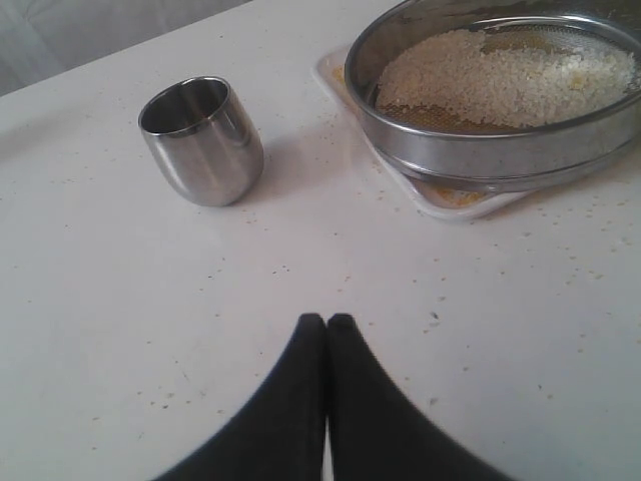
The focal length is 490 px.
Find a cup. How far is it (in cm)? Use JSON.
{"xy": [198, 132], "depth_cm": 31.8}
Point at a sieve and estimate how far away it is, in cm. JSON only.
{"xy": [428, 144], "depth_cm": 28.0}
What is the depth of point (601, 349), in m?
0.23
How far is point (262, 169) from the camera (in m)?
0.39
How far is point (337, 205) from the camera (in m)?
0.34
